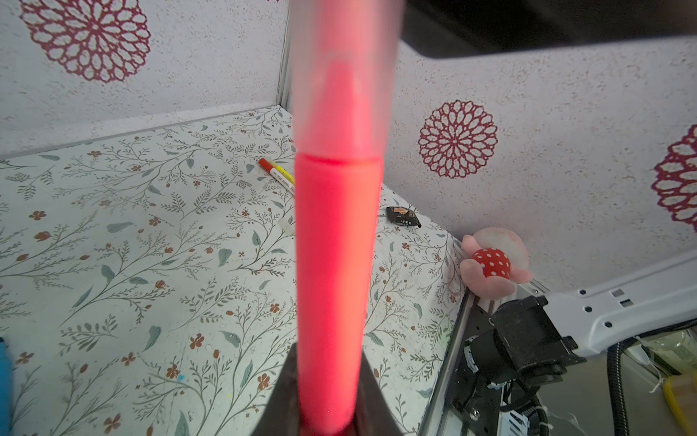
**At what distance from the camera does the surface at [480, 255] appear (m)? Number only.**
0.496

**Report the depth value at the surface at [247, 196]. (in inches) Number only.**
19.3

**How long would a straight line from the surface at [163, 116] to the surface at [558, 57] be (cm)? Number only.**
80.9

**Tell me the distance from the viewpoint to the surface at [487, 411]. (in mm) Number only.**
65

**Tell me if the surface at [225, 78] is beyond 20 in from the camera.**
Yes

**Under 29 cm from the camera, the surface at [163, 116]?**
No

